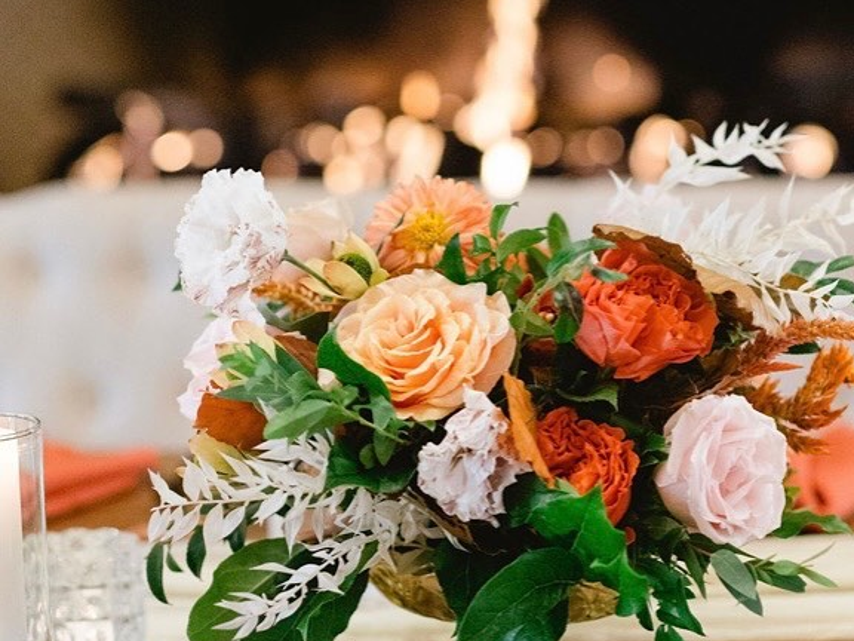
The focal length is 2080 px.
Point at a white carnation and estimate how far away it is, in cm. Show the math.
Position in the image: (229, 239)
Endpoints: (215, 309), (243, 169)
Size in pixels = √((243 - 215)² + (309 - 169)²) = 143 px
Real size ≈ 6.8 cm
Distance = focal length × real size / size in pixels = 2080 × 6.8 / 143 = 98.9 cm
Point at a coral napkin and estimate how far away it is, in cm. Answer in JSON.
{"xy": [845, 469], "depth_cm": 154.6}
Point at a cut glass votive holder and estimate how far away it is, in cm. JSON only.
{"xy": [98, 609], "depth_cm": 117.9}
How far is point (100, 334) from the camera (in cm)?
208.6
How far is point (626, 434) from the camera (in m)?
1.032
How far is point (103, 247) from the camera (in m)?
2.078
